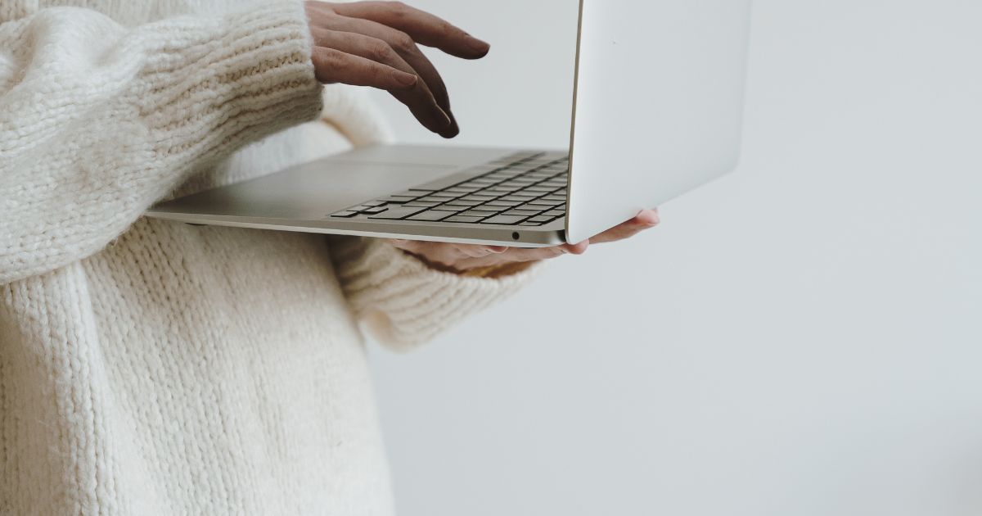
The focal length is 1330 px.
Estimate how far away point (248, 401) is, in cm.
71.6
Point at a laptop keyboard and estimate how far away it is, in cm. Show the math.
Location: (482, 196)
Opposite edges: (331, 215), (566, 180)
Size in pixels = √((566 − 331)² + (215 − 180)²) = 238 px
Actual size ≈ 12.3 cm
Distance = focal length × actual size ÷ size in pixels = 1330 × 12.3 ÷ 238 = 68.7 cm
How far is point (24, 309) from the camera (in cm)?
63.9
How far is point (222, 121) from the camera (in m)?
0.662
